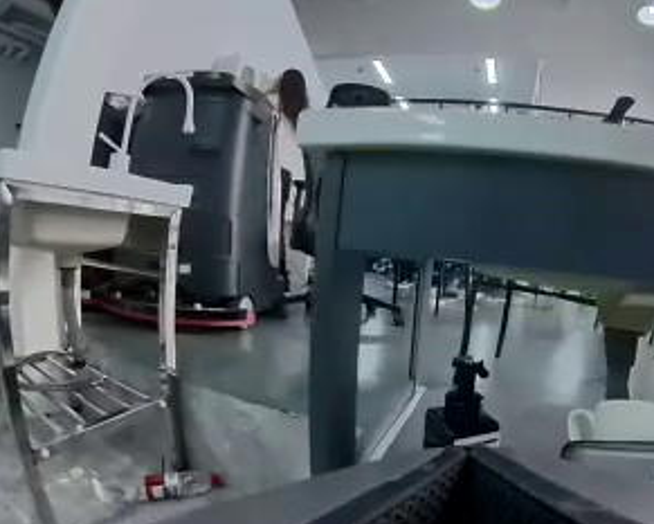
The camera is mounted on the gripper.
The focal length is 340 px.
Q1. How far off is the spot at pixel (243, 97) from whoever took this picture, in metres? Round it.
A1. Around 1.4m

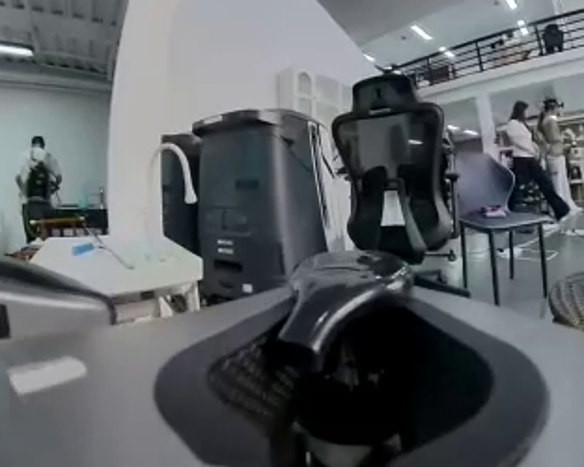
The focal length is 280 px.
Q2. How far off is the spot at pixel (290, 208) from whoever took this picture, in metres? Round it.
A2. Around 1.3m

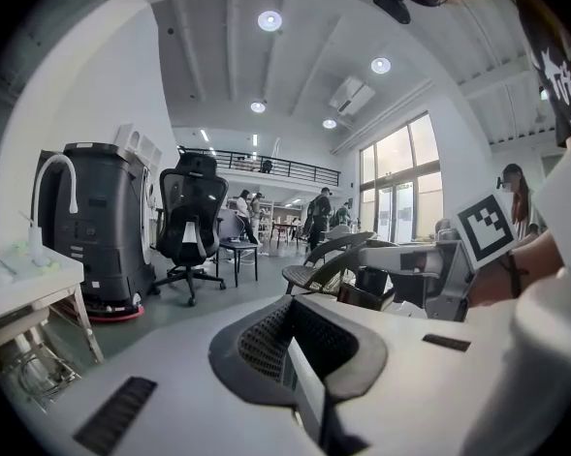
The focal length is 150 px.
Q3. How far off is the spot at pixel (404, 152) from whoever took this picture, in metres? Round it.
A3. Around 3.5m

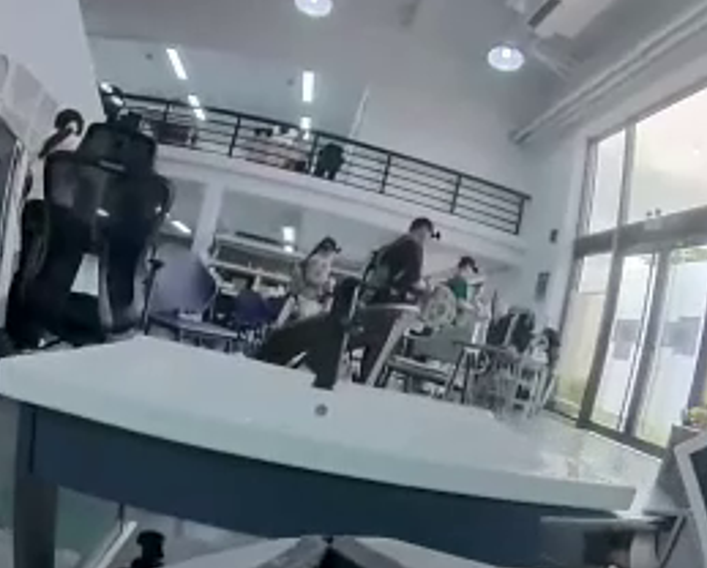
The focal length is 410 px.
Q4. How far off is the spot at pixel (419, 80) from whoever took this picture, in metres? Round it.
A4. Around 6.5m

